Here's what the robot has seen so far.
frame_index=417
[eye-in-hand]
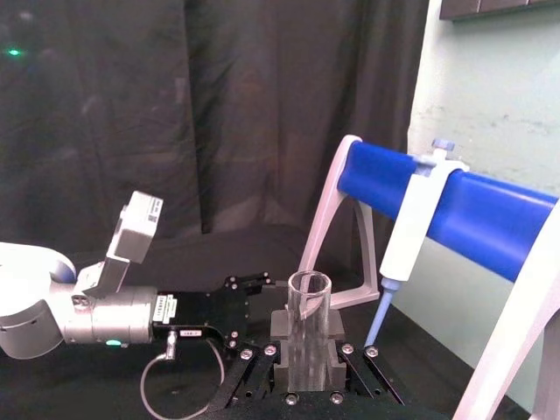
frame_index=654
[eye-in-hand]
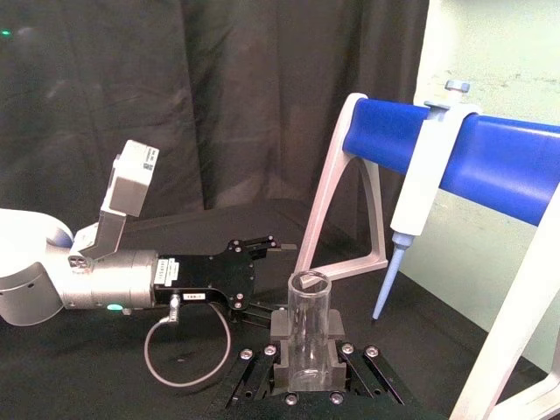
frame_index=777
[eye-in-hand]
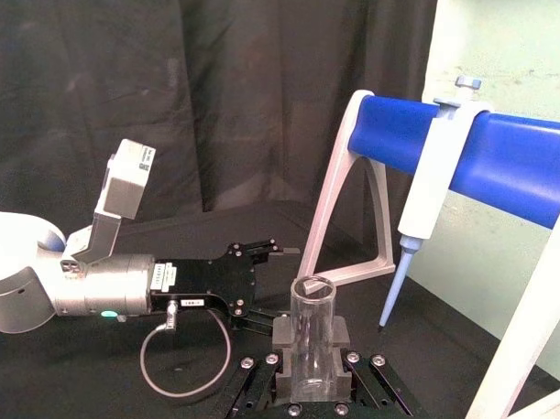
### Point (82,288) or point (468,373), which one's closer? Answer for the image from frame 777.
Point (82,288)

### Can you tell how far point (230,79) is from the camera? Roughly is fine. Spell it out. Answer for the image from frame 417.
Seventy centimetres

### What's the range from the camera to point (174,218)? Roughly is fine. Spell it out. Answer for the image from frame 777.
Seventy-six centimetres

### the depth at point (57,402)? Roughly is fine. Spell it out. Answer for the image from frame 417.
Thirty-eight centimetres

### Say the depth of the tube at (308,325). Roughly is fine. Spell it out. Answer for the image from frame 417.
Fourteen centimetres

